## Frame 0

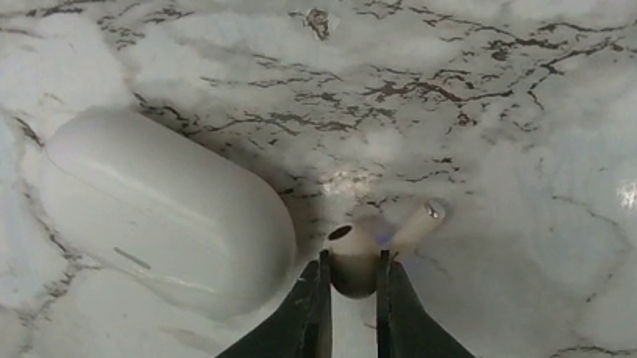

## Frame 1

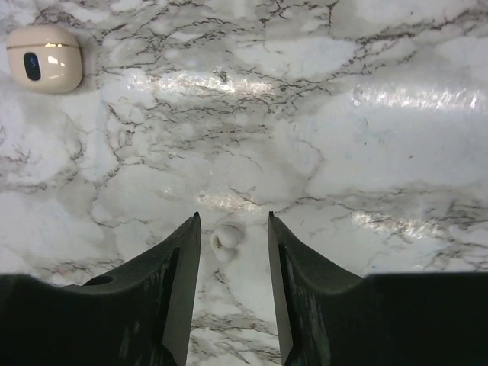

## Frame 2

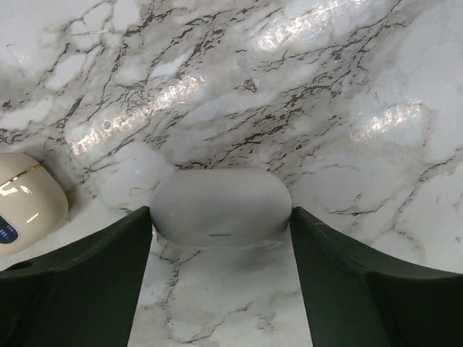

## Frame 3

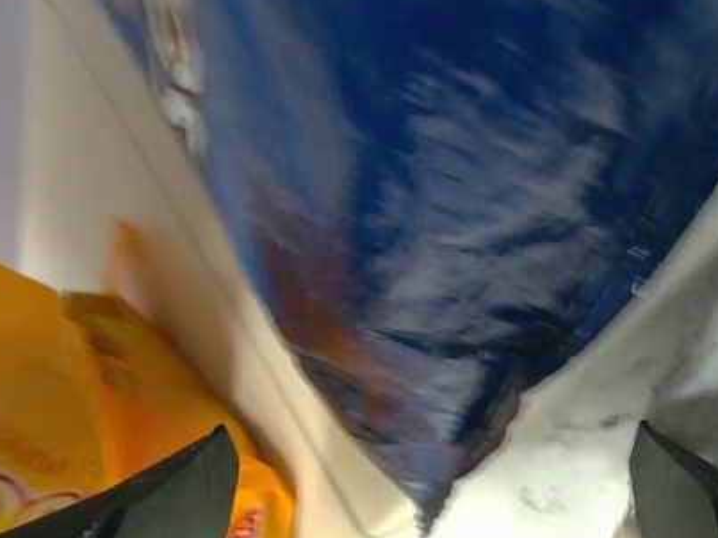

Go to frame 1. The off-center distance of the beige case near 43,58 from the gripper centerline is 13.3 centimeters to the left.
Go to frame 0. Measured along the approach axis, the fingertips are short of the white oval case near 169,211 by 0.7 centimeters.
